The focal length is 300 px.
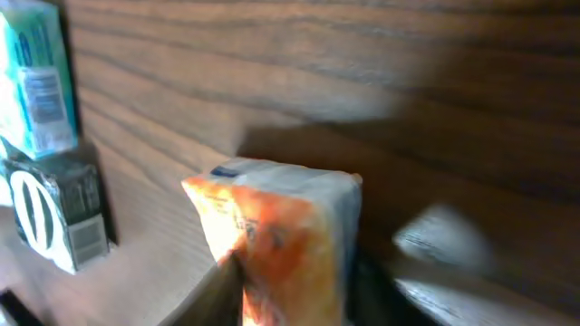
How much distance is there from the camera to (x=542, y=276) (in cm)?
6.8

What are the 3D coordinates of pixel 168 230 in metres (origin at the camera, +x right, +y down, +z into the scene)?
(-0.063, 0.036, 0.154)

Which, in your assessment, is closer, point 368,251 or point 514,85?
point 514,85

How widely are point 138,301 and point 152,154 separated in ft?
0.44

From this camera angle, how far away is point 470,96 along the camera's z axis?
65 mm

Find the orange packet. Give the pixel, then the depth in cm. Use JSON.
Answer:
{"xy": [282, 236], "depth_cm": 7.3}

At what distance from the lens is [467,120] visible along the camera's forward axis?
66mm

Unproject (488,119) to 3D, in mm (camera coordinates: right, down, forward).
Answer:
(44, -9, 64)

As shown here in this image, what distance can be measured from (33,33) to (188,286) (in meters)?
0.14

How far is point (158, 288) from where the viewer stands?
0.608 feet

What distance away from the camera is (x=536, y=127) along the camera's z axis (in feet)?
0.20

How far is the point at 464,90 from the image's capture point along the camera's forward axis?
65 millimetres

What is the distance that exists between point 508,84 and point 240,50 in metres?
0.07

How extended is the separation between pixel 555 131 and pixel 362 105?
4.1cm

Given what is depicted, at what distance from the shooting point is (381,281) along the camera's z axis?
0.221 ft

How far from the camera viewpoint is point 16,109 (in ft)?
0.46

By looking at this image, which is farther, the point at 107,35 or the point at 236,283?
the point at 107,35

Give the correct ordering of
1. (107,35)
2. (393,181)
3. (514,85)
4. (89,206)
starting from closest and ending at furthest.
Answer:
(514,85) < (393,181) < (107,35) < (89,206)
